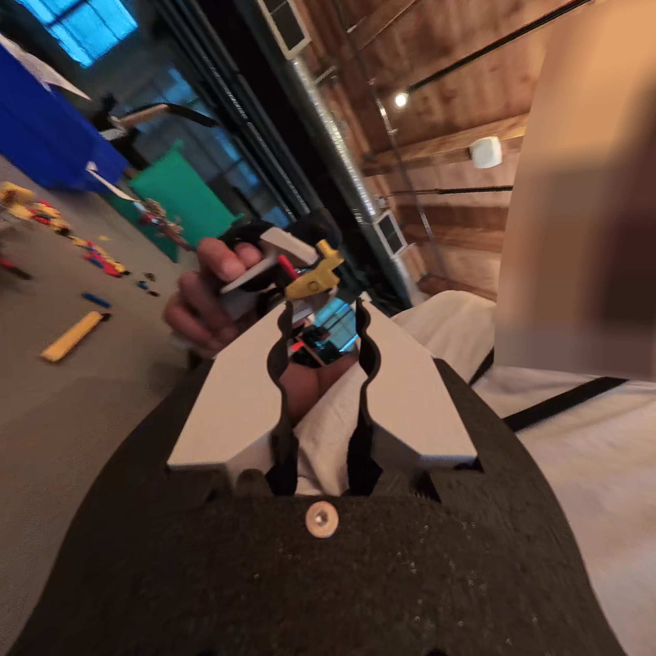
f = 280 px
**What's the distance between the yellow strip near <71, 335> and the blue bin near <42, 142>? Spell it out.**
thirty-six centimetres

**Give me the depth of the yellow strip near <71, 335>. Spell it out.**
twenty centimetres

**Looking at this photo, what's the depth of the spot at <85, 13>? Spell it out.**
four hundred twenty-seven centimetres

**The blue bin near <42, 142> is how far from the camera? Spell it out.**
thirty-six centimetres

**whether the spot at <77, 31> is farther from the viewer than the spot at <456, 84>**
yes

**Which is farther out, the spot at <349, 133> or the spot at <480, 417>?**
the spot at <349, 133>

